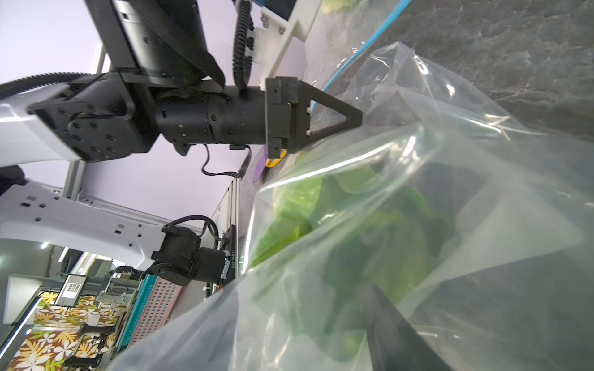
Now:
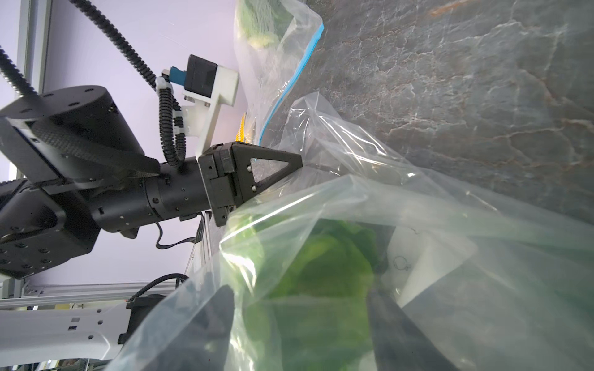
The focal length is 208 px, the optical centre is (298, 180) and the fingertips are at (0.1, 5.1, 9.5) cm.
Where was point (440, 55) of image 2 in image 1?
[580, 18]
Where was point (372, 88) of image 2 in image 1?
[469, 56]
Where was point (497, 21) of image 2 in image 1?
out of view
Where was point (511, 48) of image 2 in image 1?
out of view
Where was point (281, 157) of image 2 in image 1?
[342, 108]
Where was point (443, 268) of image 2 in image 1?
[524, 248]
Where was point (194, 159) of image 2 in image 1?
[257, 88]
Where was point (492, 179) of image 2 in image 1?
out of view
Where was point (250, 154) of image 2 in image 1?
[312, 94]
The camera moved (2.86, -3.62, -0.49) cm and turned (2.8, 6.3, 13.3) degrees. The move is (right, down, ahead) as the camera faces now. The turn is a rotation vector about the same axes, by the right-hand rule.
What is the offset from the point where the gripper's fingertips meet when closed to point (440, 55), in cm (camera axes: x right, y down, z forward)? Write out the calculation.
Match in image 1: (580, 18)
Lens distortion: small
Corrected for the turn = (580, 18) rotated by (-2.8, -6.3, -13.3) degrees = (480, 2)
Disparity in y = 2 - 55 = -53 px
Pixels from centre = 2 - 180 = -178 px
Depth = (focal length * move down - pixels from centre * move ahead) / disparity = (208 * (-3.62) - (-178) * (-0.49)) / (-53) = (-752.96 - 87.22) / (-53) = -840.18 / (-53) = 15.9 cm
Right of the camera ≈ 10.9 cm
Down from the camera ≈ -8.9 cm
From the fingertips = (right, down, depth) - fingertips = (10.9, -8.9, 15.9) - (0.1, 5.1, 9.5) = (10.8, -14.0, 6.4) cm
Is that point where the fingertips would close? no
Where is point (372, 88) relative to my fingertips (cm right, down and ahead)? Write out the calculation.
Match in image 1: (469, 56)
Lens distortion: small
Corrected for the turn = (469, 56) rotated by (-2.8, -6.3, -13.3) degrees = (402, 48)
Disparity in y = 48 - 88 = -40 px
Pixels from centre = 48 - 180 = -132 px
Depth = (focal length * move down - pixels from centre * move ahead) / disparity = (208 * (-3.62) - (-132) * (-0.49)) / (-40) = (-752.96 - 64.68) / (-40) = -817.64 / (-40) = 20.4 cm
Right of the camera ≈ 7.3 cm
Down from the camera ≈ -8.4 cm
From the fingertips = (right, down, depth) - fingertips = (7.3, -8.4, 20.4) - (0.1, 5.1, 9.5) = (7.2, -13.5, 10.9) cm
Is that point where the fingertips would close? no
